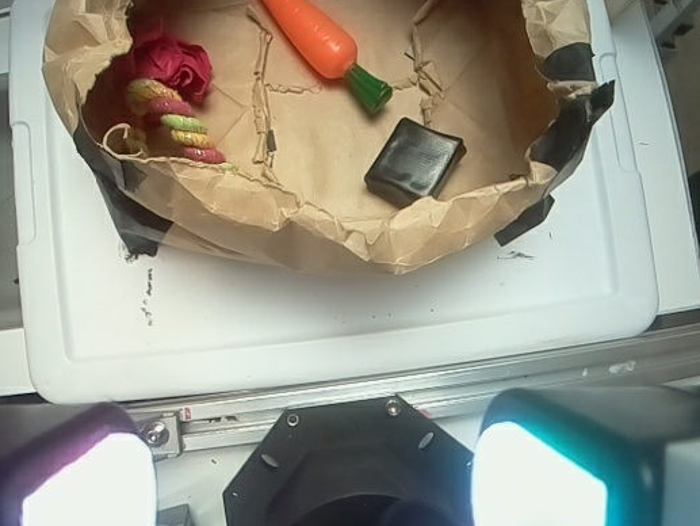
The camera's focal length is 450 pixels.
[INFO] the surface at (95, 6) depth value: 0.185 metres.
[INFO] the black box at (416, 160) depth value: 0.274 metres.
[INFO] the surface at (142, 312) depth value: 0.272 metres.
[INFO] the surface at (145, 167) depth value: 0.156 metres.
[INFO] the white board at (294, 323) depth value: 0.280 metres.
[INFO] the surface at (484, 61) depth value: 0.305 metres.
